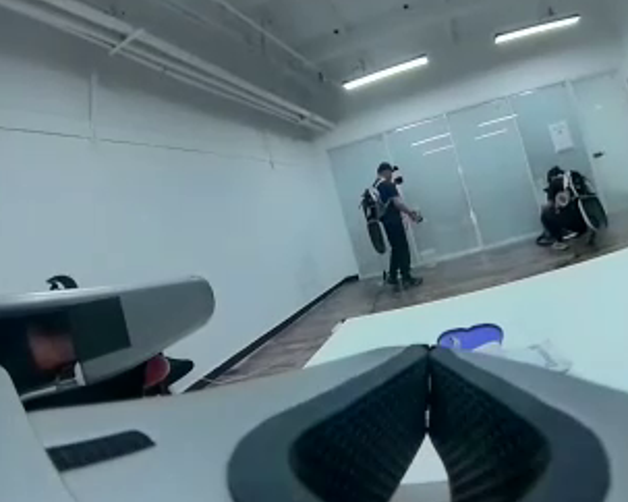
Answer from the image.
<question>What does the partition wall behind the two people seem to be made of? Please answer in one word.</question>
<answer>Glass</answer>
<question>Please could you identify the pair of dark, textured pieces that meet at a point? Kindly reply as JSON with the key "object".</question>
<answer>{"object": "gripper fingers"}</answer>
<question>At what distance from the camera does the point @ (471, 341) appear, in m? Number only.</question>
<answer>0.44</answer>
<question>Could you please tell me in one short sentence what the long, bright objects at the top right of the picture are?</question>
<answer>They are ceiling lights.</answer>
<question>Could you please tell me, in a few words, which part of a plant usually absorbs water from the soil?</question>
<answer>The roots</answer>
